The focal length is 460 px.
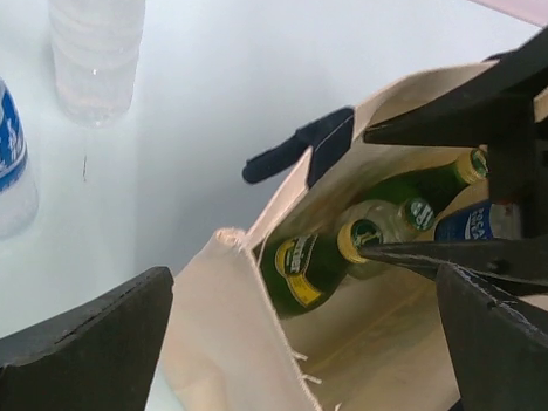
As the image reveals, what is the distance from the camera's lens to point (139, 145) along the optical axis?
454mm

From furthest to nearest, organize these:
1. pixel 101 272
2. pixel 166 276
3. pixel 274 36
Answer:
1. pixel 274 36
2. pixel 101 272
3. pixel 166 276

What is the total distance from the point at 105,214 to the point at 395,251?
0.917 feet

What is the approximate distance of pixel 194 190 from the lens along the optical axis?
18.04 inches

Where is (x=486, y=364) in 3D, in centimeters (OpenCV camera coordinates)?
(5.1, 3.8, 10.4)

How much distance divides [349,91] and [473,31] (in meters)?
0.304

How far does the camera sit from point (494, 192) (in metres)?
0.260

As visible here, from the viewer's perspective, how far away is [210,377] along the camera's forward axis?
329mm

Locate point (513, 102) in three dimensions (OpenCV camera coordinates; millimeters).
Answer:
(122, -53, 225)

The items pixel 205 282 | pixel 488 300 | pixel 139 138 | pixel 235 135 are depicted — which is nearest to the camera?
pixel 488 300

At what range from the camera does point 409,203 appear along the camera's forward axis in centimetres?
33.6

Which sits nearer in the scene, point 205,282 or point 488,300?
point 488,300

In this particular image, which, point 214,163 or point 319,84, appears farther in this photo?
point 319,84

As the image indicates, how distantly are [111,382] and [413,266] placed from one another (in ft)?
0.590

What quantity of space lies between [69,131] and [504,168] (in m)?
0.369

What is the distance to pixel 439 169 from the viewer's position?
0.385 metres

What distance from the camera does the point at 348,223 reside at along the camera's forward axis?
293mm

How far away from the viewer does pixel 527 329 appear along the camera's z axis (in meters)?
0.086

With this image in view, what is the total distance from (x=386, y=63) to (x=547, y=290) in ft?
1.595

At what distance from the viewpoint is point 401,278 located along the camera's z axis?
49.9cm

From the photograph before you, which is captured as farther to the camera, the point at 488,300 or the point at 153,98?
the point at 153,98

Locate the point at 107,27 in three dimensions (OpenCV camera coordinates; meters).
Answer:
(-0.117, -0.125, 0.333)

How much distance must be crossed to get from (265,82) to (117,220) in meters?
0.231
